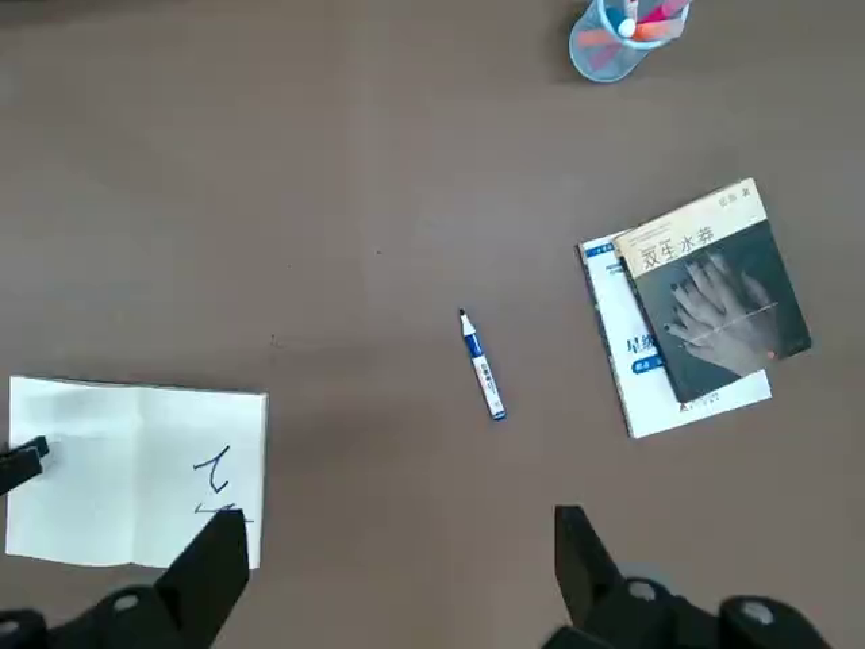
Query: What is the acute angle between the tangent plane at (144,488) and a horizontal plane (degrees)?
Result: about 1°
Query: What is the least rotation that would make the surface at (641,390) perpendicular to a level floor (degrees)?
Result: about 89°
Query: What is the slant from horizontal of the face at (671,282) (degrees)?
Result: about 4°
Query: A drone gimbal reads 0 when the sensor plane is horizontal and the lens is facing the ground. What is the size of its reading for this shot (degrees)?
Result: about 4°
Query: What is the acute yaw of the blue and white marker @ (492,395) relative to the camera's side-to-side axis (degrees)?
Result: about 71°
